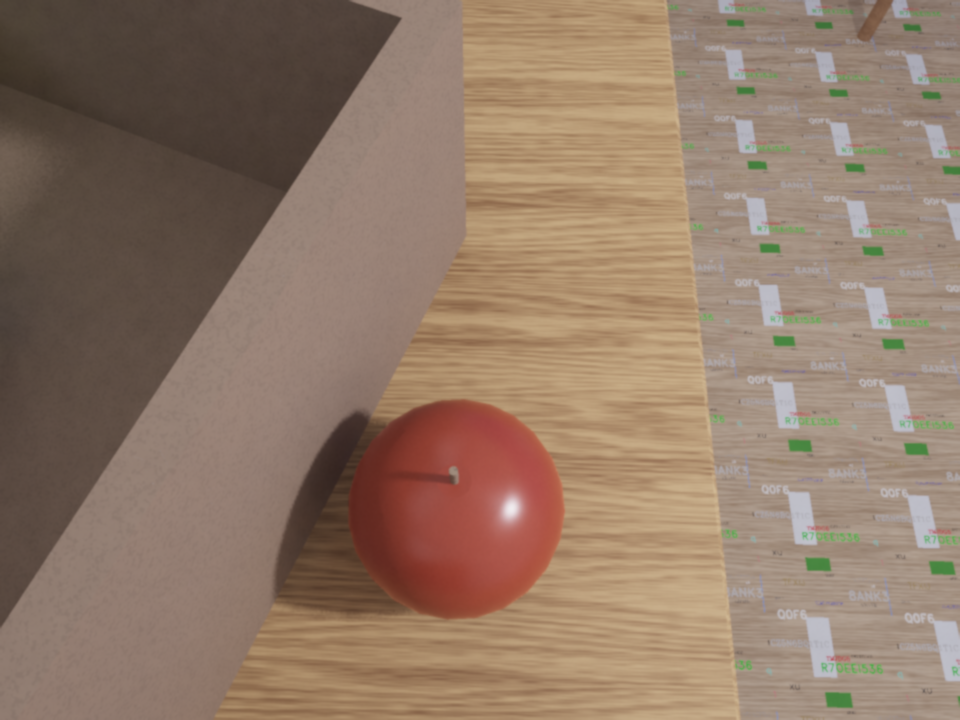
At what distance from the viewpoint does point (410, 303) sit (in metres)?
0.283

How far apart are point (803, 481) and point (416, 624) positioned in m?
1.051

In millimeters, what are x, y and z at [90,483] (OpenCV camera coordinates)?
(-143, 45, 276)

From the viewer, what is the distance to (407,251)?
255 millimetres

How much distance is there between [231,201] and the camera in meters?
0.328

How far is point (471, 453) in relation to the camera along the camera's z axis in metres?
0.220

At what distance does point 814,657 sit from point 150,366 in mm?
1060

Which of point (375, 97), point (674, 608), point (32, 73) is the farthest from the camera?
point (32, 73)

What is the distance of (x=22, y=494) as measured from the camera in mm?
274

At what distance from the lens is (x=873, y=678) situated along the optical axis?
3.449 feet

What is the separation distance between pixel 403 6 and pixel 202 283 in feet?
0.495

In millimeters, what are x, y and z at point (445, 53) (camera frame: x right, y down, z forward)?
(-10, -89, 218)

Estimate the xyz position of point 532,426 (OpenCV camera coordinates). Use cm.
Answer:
(2.0, 2.6, 29.0)

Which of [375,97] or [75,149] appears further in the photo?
[75,149]

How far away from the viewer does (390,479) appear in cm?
21.9

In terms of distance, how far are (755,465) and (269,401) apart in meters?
1.107

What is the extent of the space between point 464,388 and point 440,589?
0.320ft

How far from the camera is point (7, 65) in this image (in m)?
0.335

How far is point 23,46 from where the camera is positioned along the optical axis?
0.315m

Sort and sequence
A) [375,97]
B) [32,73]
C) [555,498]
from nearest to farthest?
[375,97] < [555,498] < [32,73]

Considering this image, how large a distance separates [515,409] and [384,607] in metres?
0.087

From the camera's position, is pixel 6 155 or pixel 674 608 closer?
pixel 674 608
